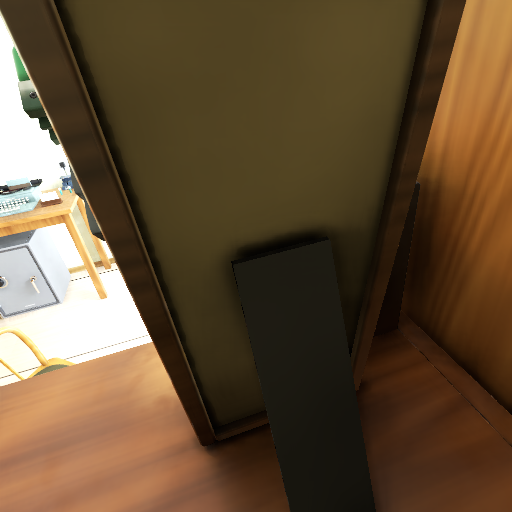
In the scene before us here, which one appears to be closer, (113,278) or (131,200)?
(131,200)

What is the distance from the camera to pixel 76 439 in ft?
0.889

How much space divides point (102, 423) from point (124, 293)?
8.133 feet

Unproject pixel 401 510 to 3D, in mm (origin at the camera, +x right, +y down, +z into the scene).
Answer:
(91, 158, 207)

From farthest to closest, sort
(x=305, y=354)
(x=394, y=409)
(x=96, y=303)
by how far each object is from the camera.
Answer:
(x=96, y=303), (x=394, y=409), (x=305, y=354)

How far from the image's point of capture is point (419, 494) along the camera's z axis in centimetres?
21.3

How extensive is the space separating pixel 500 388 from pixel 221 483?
8.79 inches

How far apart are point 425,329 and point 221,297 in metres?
0.253

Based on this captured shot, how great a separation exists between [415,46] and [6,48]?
2.846 metres

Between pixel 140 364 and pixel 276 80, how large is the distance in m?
0.301

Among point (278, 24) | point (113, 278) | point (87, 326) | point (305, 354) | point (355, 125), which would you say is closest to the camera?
point (278, 24)

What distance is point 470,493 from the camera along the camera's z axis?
0.689 ft

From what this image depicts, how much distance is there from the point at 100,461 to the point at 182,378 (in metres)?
0.134

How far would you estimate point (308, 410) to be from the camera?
16.4 centimetres

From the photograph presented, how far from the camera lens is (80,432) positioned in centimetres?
27.6

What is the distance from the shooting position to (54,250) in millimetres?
2674

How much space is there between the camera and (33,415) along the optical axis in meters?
0.295

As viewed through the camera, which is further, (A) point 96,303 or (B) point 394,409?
(A) point 96,303

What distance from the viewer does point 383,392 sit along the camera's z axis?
27.5 centimetres

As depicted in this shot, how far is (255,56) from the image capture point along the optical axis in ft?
0.341

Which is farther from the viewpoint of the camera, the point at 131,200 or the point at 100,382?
the point at 100,382

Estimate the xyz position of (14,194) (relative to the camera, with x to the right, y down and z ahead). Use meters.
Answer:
(-1.611, -0.410, 2.215)

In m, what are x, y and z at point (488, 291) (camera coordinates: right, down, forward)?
(0.173, 0.026, 0.247)
